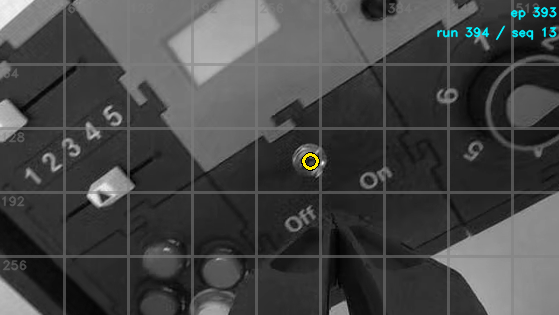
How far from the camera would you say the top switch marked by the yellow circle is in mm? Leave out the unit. 196
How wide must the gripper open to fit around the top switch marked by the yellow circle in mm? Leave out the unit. 18
